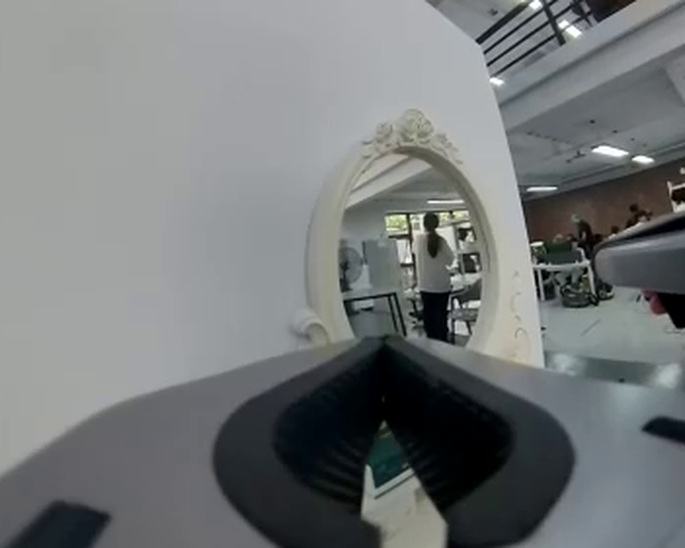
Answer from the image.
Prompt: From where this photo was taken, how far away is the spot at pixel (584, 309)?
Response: 438.8 cm

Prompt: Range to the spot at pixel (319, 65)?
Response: 57.4 cm

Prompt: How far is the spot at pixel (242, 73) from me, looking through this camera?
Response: 51.0 cm

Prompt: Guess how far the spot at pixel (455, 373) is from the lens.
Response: 8.4 cm

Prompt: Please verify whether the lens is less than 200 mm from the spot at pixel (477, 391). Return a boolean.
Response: True

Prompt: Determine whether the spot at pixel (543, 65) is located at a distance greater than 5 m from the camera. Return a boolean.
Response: False

